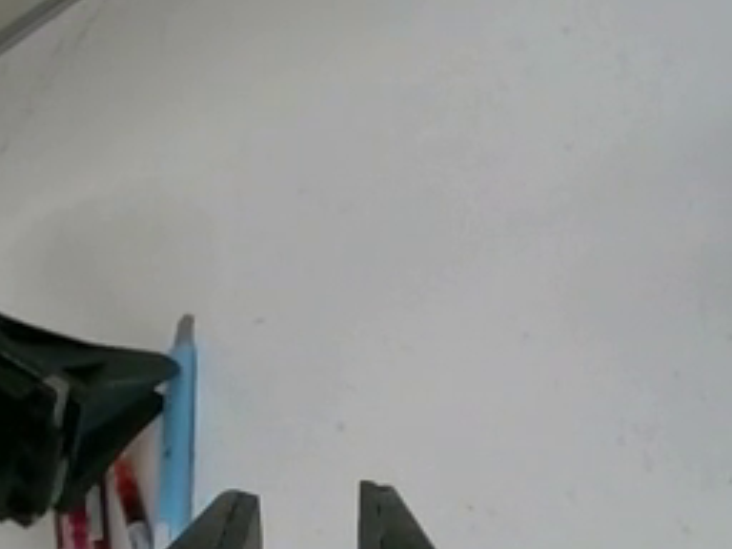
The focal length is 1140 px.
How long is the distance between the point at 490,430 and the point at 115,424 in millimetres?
185

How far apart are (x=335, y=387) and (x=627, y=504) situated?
0.151 metres

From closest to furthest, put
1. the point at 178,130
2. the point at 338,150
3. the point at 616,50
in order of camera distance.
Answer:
the point at 616,50 → the point at 338,150 → the point at 178,130

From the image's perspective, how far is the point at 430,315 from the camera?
45.5 cm

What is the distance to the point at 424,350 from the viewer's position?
0.451 m

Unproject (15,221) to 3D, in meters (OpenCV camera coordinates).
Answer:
(-0.228, -0.034, 0.737)

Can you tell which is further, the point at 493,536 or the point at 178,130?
the point at 178,130

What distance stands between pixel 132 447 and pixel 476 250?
218 millimetres

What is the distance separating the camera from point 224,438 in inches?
20.44

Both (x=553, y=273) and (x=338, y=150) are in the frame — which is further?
(x=338, y=150)

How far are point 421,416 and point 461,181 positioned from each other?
3.87 inches

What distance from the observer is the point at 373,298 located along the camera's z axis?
480 mm

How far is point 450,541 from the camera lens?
0.411m

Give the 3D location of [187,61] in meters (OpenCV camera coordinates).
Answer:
(-0.101, -0.119, 0.649)

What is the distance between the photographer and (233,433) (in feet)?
1.692

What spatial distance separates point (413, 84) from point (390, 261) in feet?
0.273

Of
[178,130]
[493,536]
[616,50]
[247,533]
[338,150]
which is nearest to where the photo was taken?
[247,533]

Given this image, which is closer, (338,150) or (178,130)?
(338,150)

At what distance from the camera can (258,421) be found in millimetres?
506

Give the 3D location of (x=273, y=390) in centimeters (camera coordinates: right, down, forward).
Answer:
(-4.2, 5.3, 50.6)

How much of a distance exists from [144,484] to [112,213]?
0.578ft

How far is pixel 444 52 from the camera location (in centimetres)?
50.1

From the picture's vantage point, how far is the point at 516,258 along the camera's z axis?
1.423 feet
